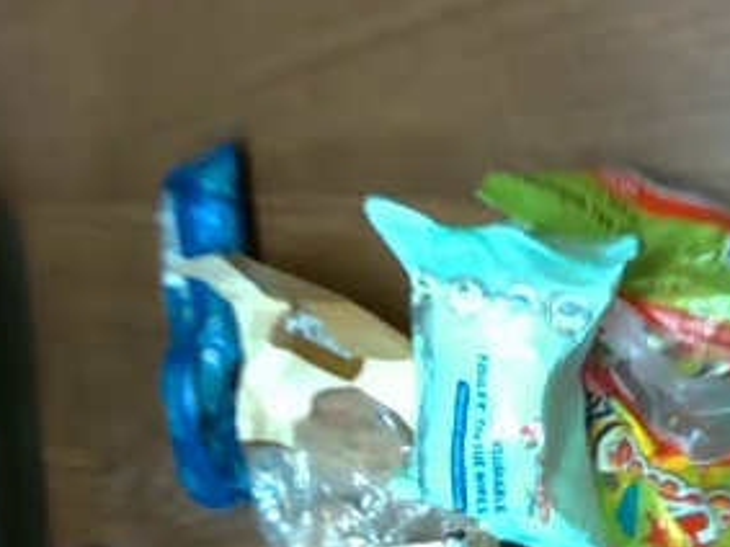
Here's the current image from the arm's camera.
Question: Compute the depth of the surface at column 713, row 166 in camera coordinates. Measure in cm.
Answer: I'd estimate 28.9 cm.

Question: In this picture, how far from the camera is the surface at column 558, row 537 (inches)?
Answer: 10.5 in from the camera.

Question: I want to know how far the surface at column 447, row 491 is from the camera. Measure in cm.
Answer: The surface at column 447, row 491 sits about 27.2 cm away.

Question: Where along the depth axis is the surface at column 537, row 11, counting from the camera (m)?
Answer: I'd estimate 0.326 m.

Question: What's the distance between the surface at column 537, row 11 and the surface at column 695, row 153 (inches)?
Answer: Straight line: 3.4 in.

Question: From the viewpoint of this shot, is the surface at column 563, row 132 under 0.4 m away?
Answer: Yes.

